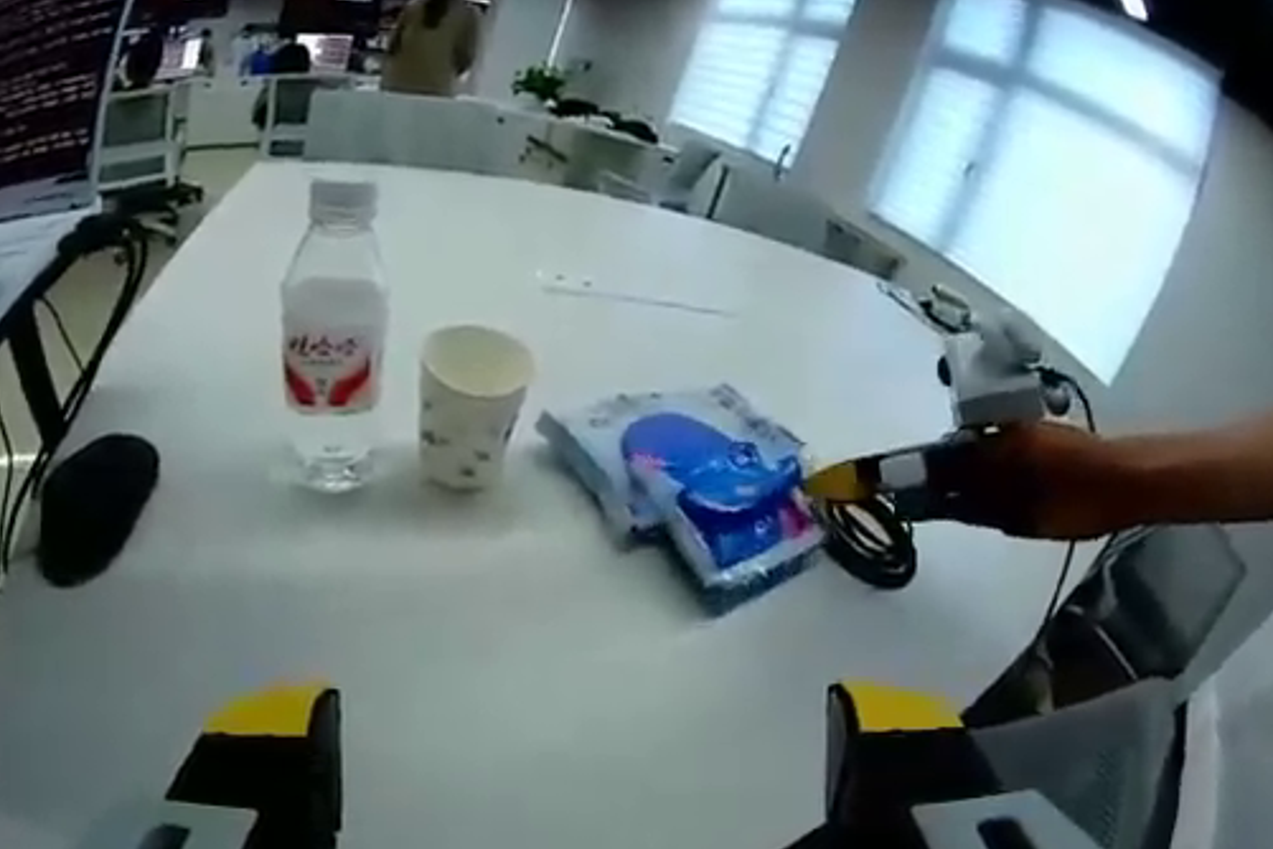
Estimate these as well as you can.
Width-wise, the paper cup comes in at 52 mm.
Measured point to point, the blue tissue pack at 689,468 and the paper cup at 476,367 are 160 mm apart.
In real life, the paper cup is about 97 mm long.
The camera sees the paper cup at a depth of 292 mm.
